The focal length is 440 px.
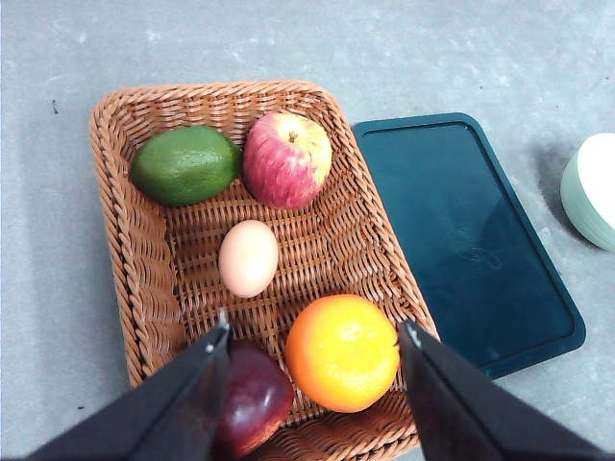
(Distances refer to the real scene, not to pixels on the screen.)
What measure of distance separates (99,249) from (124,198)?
0.07 m

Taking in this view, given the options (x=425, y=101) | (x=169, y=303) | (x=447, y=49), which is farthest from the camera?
(x=447, y=49)

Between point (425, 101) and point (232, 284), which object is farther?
point (425, 101)

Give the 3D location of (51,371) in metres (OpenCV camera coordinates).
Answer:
(-0.181, 0.095, 0.296)

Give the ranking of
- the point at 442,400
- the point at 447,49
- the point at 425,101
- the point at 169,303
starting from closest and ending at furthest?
the point at 442,400
the point at 169,303
the point at 425,101
the point at 447,49

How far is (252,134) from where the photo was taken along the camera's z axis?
0.33 m

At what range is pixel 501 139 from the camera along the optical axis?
0.51 m

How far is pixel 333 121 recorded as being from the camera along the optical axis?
37.8cm

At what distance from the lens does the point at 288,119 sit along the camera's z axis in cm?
34.5

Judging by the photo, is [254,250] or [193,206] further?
[193,206]

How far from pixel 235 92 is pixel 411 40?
11.43 inches

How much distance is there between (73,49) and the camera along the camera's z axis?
16.27 inches

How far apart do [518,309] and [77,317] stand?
14.60 inches

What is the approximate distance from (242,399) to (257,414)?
0.01 metres

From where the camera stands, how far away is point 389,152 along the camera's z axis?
45.4 centimetres

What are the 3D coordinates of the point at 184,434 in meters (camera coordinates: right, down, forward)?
(-0.028, 0.042, 0.089)

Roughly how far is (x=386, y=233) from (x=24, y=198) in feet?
0.93

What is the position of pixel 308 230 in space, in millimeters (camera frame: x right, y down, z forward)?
(-10, 1, 382)

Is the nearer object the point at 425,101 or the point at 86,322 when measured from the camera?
the point at 86,322

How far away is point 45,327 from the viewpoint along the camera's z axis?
1.005 feet

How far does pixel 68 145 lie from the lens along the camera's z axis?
369mm

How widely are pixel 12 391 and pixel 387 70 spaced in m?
0.46

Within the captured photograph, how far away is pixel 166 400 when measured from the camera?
3.33 inches
